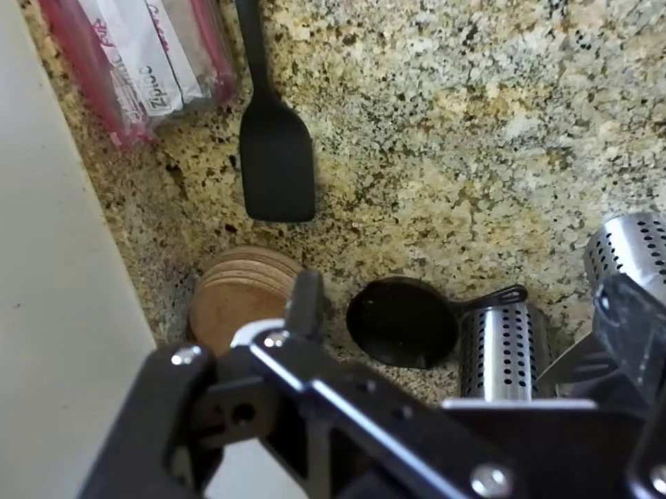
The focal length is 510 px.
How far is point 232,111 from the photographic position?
2.018 feet

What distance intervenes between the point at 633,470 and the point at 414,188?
1.821 feet

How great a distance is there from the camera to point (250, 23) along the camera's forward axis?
54.7 cm

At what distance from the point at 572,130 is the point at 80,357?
1.989 ft

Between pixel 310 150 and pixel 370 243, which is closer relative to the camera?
pixel 310 150

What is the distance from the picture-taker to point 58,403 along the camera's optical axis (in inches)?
22.86

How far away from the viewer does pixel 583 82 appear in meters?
0.502

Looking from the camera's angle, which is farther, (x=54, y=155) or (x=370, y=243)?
(x=370, y=243)

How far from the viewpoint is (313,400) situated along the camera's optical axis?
9.3 centimetres

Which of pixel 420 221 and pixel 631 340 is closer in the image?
pixel 631 340

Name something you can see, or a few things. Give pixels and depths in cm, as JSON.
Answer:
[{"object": "speckled granite counter", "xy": [474, 138], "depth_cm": 56.1}]

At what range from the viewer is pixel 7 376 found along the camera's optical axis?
1.702ft

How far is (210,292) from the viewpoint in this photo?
687 millimetres

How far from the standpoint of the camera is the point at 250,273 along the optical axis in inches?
26.33

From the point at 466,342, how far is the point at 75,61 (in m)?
0.542

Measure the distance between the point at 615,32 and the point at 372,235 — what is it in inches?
13.69

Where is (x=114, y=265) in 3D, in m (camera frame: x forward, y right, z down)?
(0.646, -0.268, 0.019)

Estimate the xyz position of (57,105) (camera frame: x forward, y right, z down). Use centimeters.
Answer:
(55.3, -28.6, -15.0)
